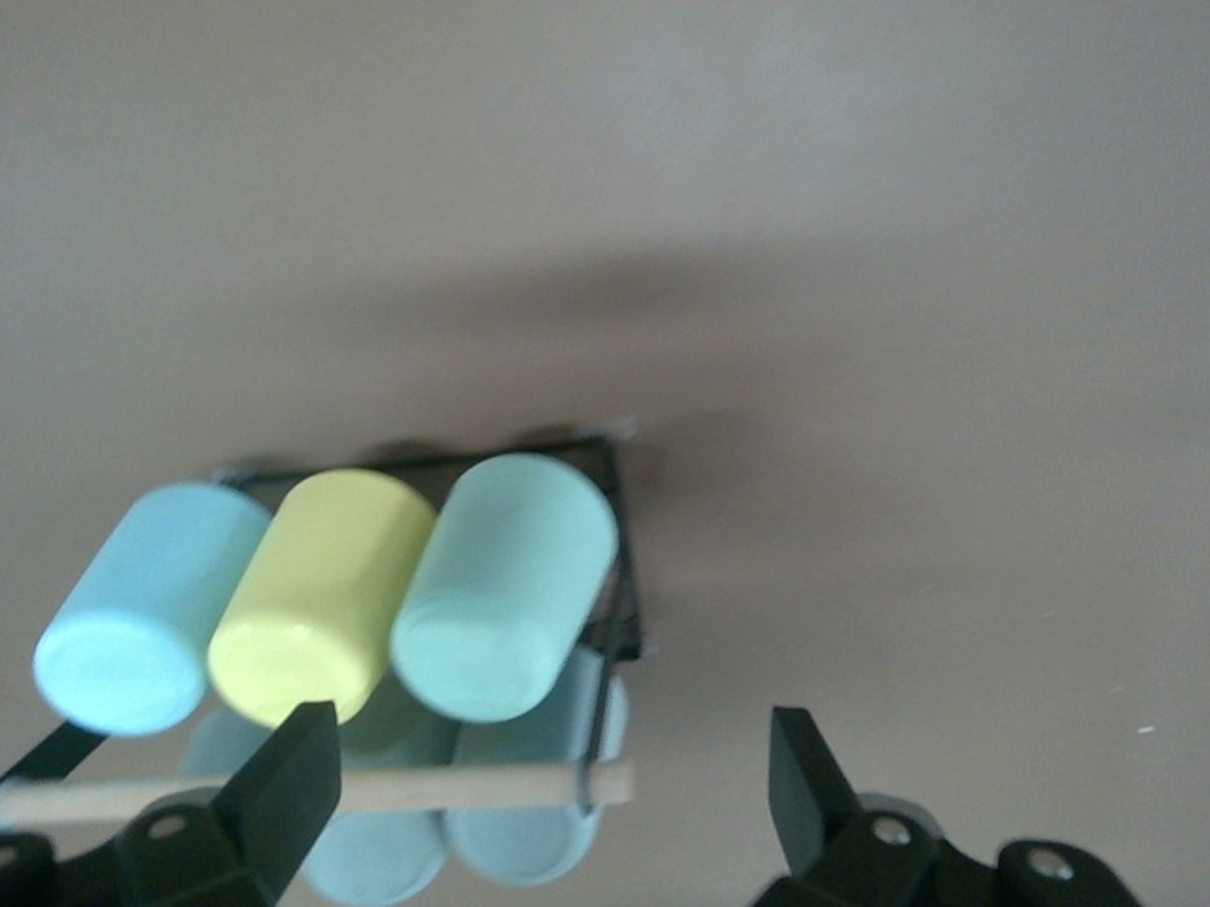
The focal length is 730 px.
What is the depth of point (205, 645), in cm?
26.6
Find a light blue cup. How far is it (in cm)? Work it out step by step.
Position in the image: (120, 656)
Endpoints: (98, 730), (190, 482)
Size in the image = sqrt((190 - 98)**2 + (730 - 482)**2) = 265 px
Real size ~ 10.1 cm
Distance from the camera = focal length * real size / size in the image = 730 * 10.1 / 265 = 27.8 cm
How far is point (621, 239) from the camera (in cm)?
34.7
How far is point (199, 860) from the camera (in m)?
0.099
